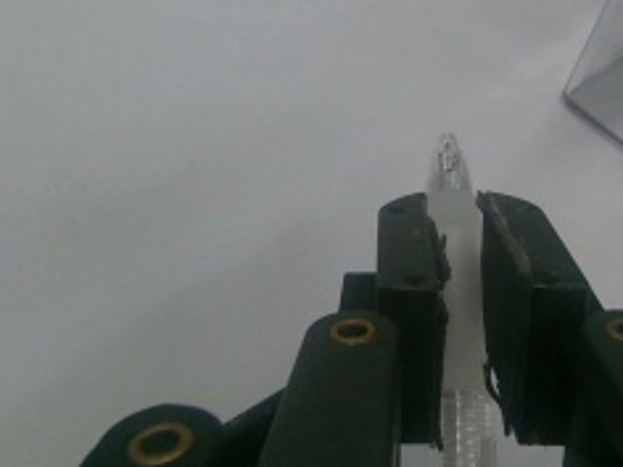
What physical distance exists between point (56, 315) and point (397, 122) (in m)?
0.109

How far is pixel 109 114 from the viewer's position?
0.179m

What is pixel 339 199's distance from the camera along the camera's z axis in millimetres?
163

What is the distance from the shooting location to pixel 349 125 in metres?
0.179

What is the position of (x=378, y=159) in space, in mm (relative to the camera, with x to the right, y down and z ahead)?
(21, -22, 172)

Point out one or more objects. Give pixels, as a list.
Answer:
- thin clear pen [444, 170]

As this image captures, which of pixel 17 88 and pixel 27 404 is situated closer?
pixel 27 404

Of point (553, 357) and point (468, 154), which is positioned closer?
point (553, 357)

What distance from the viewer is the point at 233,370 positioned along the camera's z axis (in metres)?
0.135

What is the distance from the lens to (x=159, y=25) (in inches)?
8.00

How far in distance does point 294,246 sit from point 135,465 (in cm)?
9.8

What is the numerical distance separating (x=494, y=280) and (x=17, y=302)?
11.2 centimetres

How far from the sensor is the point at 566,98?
0.189m

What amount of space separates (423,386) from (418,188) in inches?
3.79

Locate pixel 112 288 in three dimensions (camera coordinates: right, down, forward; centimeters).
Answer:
(-4.7, 1.3, 14.6)

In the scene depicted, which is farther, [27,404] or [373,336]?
[27,404]

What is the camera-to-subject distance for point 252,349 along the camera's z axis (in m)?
0.138

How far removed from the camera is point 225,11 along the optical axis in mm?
209
